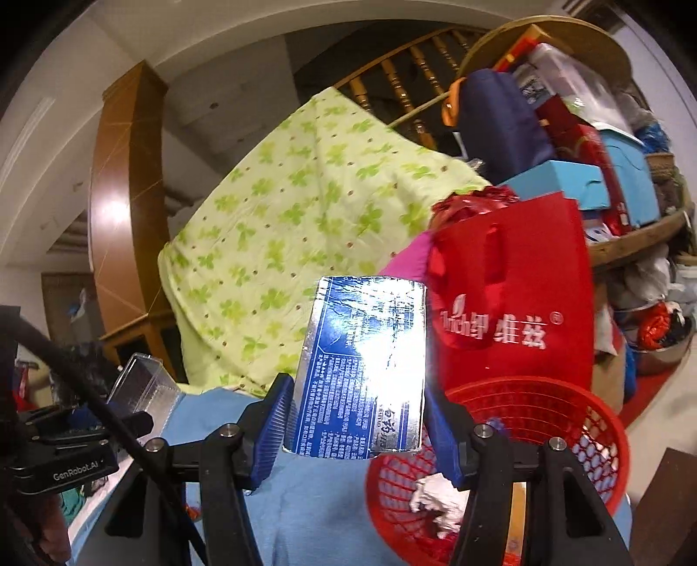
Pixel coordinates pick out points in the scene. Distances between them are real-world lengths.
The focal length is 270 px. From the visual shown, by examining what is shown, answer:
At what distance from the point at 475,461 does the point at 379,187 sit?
79.0 centimetres

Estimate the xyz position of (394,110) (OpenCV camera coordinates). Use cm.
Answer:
(24.9, -119.4, 128.9)

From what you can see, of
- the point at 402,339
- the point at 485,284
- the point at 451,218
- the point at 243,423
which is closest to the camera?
the point at 243,423

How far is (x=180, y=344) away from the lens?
1.147 metres

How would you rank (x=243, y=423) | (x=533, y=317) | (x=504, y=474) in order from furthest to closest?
(x=533, y=317), (x=243, y=423), (x=504, y=474)

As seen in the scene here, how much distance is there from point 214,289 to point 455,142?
4.790ft

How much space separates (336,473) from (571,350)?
389 mm

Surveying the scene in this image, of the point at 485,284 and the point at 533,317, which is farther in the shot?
the point at 485,284

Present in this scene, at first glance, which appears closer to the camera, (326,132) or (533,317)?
(533,317)

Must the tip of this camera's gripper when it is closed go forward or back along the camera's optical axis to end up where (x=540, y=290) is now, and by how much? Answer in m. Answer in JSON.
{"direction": "forward", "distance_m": 0.115}

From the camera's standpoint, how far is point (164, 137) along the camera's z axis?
5.832ft

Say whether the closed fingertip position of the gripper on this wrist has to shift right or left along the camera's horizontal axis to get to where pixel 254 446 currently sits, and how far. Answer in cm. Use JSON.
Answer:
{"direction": "left", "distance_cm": 3.2}

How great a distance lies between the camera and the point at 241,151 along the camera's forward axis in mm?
3020

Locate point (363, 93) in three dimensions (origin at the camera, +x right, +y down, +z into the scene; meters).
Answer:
(0.058, -1.208, 1.159)

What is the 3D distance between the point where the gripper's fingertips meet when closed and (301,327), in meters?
0.983

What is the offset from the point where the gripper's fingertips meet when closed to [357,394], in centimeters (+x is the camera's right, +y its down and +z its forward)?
(0.1, 0.0, -2.1)

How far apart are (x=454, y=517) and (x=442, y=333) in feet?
0.951

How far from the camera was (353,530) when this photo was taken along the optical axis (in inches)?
9.97

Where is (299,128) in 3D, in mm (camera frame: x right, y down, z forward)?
(-273, -921, 1135)

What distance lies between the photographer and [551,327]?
0.234 m

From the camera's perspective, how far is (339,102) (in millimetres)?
1063

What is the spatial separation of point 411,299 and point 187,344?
4.278 ft

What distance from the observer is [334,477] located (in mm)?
375

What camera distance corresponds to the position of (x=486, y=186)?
0.454 meters

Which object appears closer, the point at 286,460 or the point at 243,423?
the point at 243,423

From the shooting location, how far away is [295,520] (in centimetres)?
28.6

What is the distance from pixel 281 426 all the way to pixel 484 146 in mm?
770
